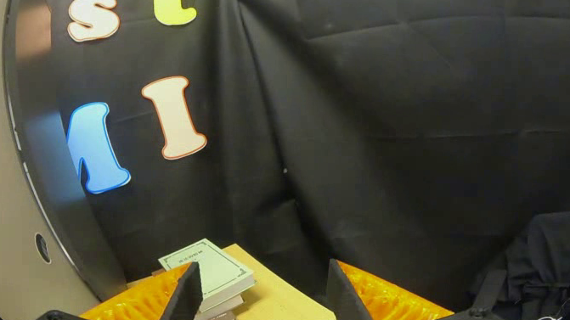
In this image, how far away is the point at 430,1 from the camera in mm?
541

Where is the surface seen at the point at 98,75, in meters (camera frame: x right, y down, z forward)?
(-0.586, -0.309, 0.672)

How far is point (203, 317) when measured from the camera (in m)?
0.50

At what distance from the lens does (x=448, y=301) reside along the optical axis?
706 millimetres

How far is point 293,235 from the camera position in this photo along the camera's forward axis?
100.1 cm

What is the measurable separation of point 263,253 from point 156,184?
1.691 ft

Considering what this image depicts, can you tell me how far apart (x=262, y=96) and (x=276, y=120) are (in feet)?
0.39

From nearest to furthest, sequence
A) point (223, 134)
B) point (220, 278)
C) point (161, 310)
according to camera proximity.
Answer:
1. point (161, 310)
2. point (220, 278)
3. point (223, 134)

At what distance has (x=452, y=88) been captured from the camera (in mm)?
591

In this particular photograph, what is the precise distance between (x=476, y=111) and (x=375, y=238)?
53.3 cm

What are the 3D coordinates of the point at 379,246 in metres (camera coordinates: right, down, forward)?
(0.315, 0.322, 0.813)

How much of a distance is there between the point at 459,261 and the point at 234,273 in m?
0.69

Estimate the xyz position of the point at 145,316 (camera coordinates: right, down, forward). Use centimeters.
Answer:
(-5.5, 7.3, 8.2)

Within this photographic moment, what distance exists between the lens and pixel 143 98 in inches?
30.75

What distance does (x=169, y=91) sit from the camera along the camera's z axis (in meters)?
0.83

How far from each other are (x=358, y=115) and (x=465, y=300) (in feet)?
2.72

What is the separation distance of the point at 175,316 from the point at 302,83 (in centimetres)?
83.2

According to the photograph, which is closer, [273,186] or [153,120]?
[153,120]

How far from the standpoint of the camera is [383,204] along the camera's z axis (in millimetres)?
784

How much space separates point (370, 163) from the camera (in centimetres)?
77.9

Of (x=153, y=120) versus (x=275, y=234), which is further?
(x=275, y=234)

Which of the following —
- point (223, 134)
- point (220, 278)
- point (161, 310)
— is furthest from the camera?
point (223, 134)

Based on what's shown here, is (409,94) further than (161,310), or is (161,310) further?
(409,94)
